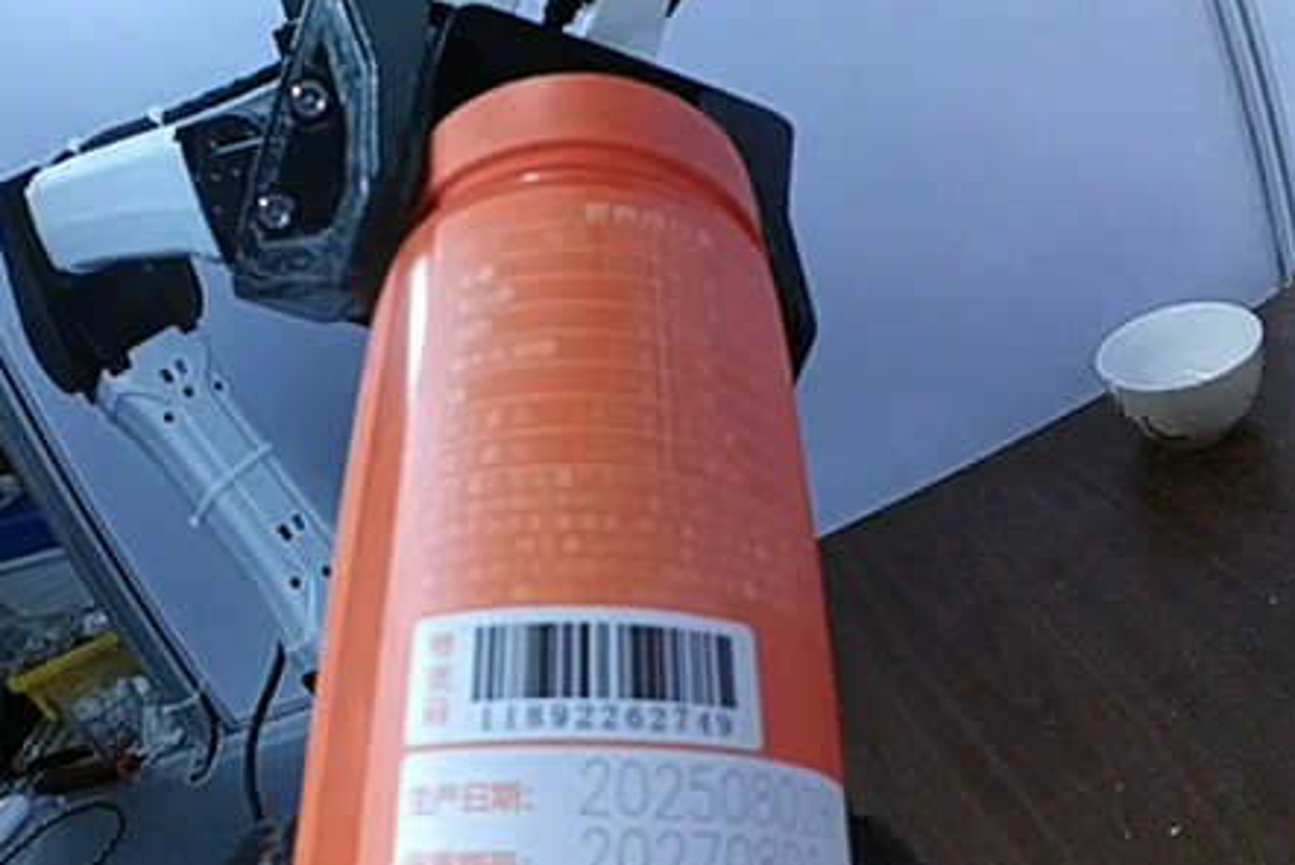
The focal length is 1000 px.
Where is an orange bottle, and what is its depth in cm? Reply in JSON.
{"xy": [575, 822], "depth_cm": 6.6}
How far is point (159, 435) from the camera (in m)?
0.494
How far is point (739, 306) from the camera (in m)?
0.103
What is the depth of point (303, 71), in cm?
16.2
